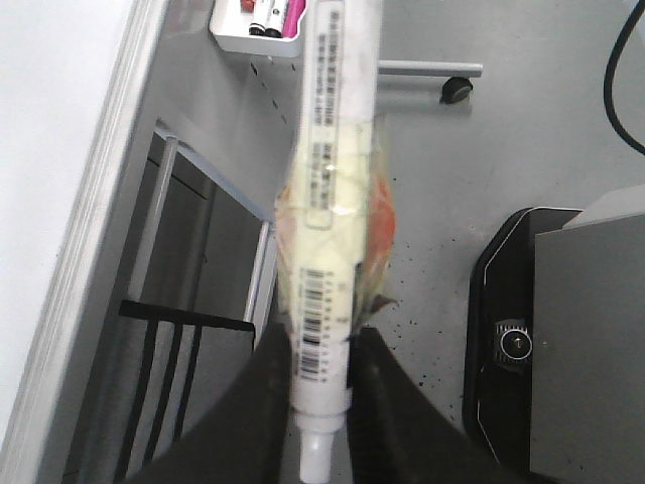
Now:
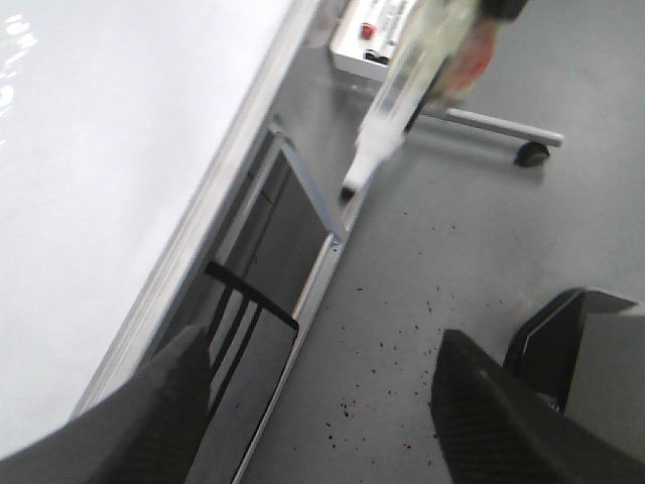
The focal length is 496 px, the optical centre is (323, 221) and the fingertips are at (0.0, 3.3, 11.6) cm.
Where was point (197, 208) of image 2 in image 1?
[69, 258]
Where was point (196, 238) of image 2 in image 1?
[76, 294]
